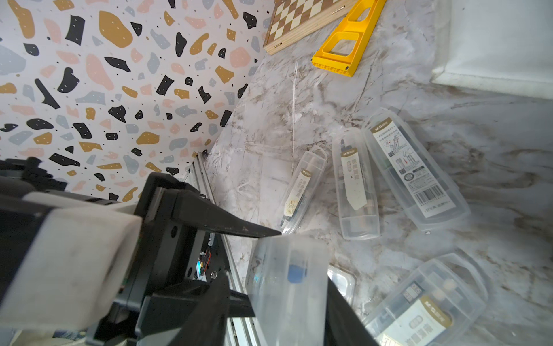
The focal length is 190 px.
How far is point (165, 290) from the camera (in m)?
0.124
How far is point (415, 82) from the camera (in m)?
0.237
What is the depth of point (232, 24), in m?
0.527
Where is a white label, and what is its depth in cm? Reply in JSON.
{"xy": [431, 197], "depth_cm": 18.1}
